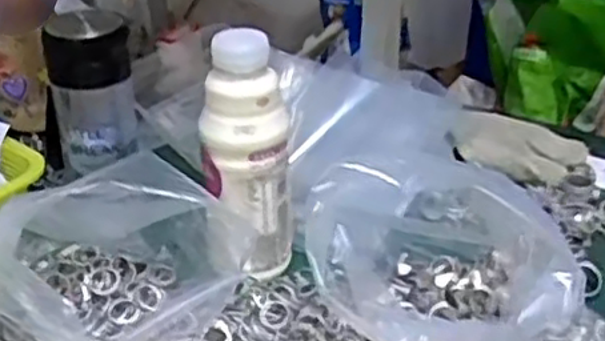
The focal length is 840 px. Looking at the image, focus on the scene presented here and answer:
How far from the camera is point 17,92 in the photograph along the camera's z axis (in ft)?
2.77

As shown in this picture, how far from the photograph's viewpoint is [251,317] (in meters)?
0.57

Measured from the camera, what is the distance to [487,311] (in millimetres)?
570

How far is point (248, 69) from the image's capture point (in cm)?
58.6

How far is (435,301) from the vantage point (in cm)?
57.3

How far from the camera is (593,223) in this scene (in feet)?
2.39

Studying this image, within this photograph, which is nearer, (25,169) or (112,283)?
(112,283)

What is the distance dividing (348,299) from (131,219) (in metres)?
0.16

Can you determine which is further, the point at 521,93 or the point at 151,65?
the point at 521,93

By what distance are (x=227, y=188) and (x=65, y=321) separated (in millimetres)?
162

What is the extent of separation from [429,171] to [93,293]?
244 millimetres

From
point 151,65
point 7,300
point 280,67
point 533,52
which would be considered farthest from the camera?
point 533,52

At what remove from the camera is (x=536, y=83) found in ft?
5.70

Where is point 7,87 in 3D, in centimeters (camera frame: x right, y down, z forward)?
(-30.2, -8.5, 84.8)

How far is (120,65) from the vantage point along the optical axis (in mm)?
666

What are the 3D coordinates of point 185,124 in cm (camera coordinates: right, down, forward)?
(-12.7, -5.0, 91.2)

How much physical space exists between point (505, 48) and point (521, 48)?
0.480 feet

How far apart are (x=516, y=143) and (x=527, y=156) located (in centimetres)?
1.7

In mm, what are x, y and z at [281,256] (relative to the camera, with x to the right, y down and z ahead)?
(-16, 67, 661)

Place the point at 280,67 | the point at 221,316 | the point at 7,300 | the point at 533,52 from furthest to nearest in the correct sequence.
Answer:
the point at 533,52 > the point at 280,67 > the point at 221,316 > the point at 7,300

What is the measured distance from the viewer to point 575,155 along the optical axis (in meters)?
0.81

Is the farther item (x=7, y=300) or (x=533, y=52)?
(x=533, y=52)

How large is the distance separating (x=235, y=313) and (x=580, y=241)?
0.998 ft
